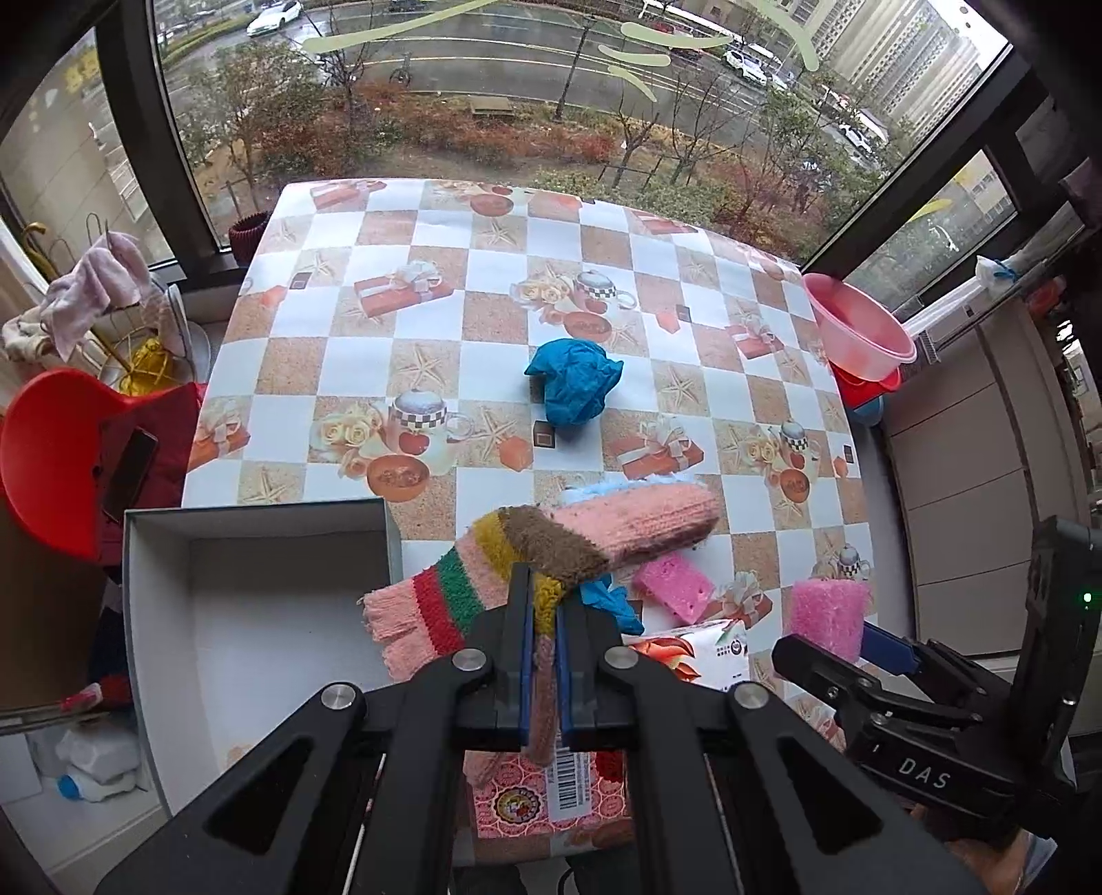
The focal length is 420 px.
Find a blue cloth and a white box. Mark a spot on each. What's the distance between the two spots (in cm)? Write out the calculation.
Blue cloth: pixel (579, 374), depth ≈ 34.5 cm
White box: pixel (239, 601), depth ≈ 26.8 cm
Difference in the image plane ≈ 33.4 cm
Depth difference = 34.5 − 26.8 = 7.7 cm
Total distance = √(difference in the image plane² + depth difference²) = √(33.4² + 7.7²) = 34.3 cm
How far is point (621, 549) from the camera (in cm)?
11.1
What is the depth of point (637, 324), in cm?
43.7
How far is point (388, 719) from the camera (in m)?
0.07
